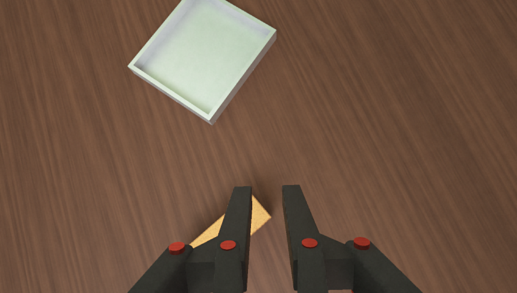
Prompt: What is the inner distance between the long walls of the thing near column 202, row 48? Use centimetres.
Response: 9.8cm.

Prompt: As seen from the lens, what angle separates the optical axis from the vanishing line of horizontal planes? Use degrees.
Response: 76°.

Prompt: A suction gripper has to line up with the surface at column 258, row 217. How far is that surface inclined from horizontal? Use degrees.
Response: 0°.

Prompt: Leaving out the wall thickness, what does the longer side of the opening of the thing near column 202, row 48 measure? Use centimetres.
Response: 11.0cm.

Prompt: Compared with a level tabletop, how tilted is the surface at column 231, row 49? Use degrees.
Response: 0°.

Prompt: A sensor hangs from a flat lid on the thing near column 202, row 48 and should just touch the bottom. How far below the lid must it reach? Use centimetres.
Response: 1.3cm.

